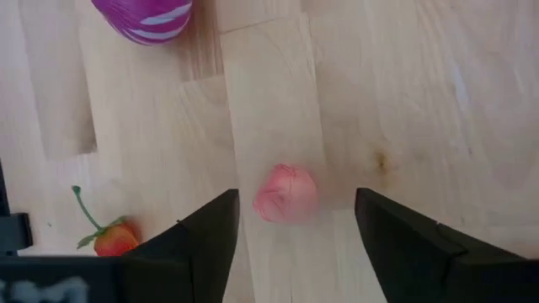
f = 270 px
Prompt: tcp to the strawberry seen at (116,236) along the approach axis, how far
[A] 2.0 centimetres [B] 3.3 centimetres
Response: B

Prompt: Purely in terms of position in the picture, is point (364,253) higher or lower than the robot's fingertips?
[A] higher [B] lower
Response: B

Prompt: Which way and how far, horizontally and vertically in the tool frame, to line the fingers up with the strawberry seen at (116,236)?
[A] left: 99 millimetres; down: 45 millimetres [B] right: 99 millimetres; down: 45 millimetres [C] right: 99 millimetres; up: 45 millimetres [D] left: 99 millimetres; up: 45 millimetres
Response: A

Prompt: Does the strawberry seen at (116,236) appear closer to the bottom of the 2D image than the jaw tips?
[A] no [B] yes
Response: B

